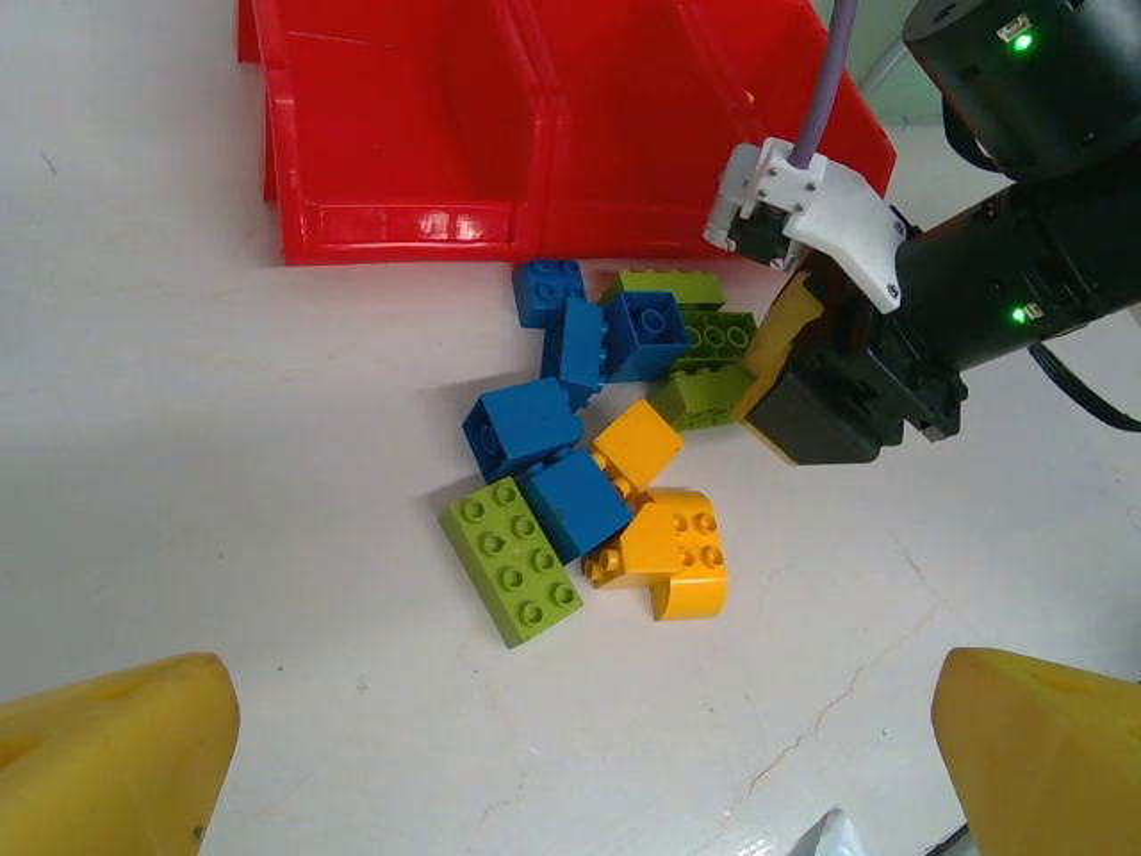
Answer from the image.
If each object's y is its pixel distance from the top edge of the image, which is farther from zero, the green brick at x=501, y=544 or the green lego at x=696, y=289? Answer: The green brick.
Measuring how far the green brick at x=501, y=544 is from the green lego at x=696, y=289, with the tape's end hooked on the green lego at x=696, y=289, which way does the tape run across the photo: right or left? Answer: Left.
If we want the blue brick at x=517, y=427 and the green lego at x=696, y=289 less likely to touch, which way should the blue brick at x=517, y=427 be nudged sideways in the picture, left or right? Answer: Left.
